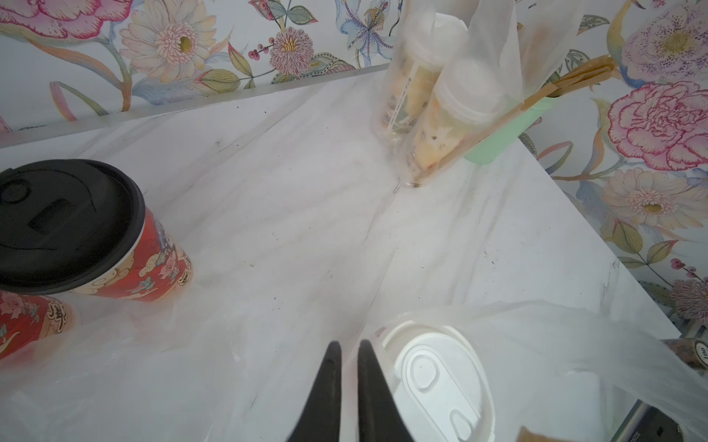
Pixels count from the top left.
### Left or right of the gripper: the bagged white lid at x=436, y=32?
Right

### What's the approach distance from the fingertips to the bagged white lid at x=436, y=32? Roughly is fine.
323 millimetres

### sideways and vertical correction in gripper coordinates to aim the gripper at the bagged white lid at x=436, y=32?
Right: 111 millimetres and up: 141 millimetres

